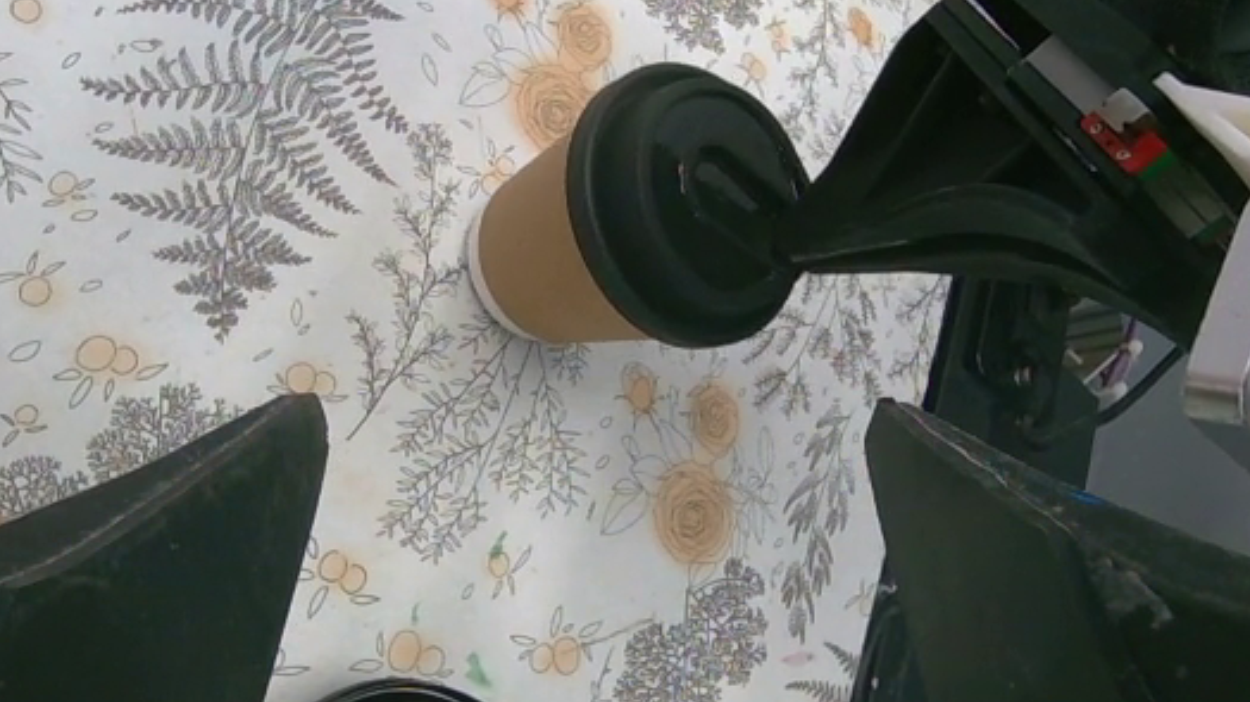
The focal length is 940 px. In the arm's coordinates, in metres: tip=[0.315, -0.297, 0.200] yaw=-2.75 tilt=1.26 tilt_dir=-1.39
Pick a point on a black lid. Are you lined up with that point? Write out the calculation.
Black lid: at (684, 170)
Going straight down, the gripper lands at: (292, 513)
Error right in the picture ≈ 0.074 m
Error up in the picture ≈ 0.094 m
Picture right, in the arm's axes = (cos(yaw), sin(yaw)) = (cos(-2.75), sin(-2.75)) = (-0.924, -0.382)
Picture up, in the arm's axes = (-sin(yaw), cos(yaw)) = (0.382, -0.924)
Move = error right × picture right + error up × picture up = 0.074 × (-0.924, -0.382) + 0.094 × (0.382, -0.924) = (-0.032, -0.115) m
New position = tip + move = (0.315, -0.297) + (-0.032, -0.115) = (0.283, -0.412) m
Distance to move = √((-0.032)² + (-0.115)²) = 0.119 m
Lined up (within 0.02 m)? 0.119 ≥ 0.02, so no
